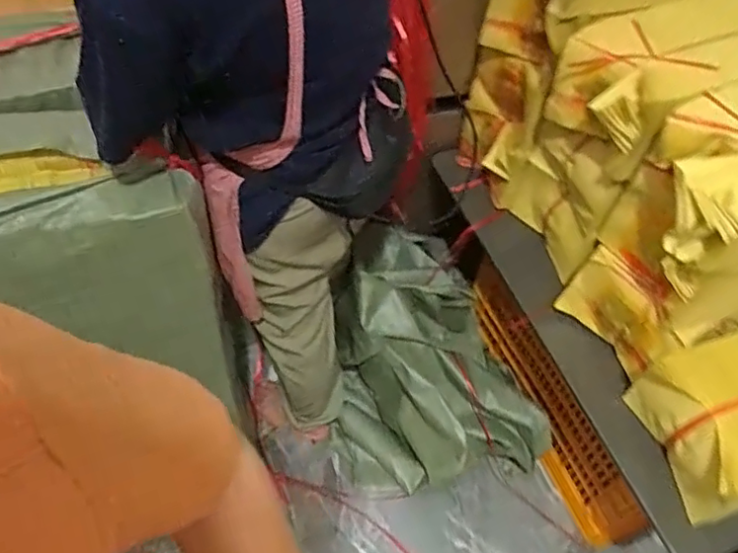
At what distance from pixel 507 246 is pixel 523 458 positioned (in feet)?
1.704

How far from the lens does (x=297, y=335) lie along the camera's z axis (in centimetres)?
112.3

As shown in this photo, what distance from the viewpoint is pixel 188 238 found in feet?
2.747

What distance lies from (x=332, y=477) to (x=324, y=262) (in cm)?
65.5

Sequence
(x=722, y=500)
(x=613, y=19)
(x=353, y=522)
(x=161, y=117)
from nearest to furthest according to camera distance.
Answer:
(x=161, y=117) → (x=722, y=500) → (x=613, y=19) → (x=353, y=522)

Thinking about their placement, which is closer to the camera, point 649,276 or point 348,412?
point 649,276

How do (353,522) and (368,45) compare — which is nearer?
(368,45)

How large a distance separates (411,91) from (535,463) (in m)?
0.945

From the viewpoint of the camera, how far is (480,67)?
133.9 cm

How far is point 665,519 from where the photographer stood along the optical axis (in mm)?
1285

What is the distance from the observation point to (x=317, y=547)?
1.346 meters

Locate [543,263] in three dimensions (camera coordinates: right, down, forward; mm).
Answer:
(416, -33, 1392)

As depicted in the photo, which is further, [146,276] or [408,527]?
[408,527]

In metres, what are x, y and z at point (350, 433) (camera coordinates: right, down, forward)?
(-0.044, 0.381, 1.469)

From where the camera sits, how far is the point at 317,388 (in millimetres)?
1194

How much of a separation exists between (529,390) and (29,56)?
4.087 feet

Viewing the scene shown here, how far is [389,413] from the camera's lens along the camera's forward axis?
1455mm

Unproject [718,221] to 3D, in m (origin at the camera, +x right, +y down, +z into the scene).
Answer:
(0.488, -0.077, 0.806)

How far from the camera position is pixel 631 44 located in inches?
40.44

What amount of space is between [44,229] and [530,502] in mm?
1182

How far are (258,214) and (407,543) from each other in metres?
0.889

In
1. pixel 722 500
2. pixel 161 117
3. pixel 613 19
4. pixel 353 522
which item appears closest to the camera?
pixel 161 117

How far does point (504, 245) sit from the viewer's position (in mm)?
1420
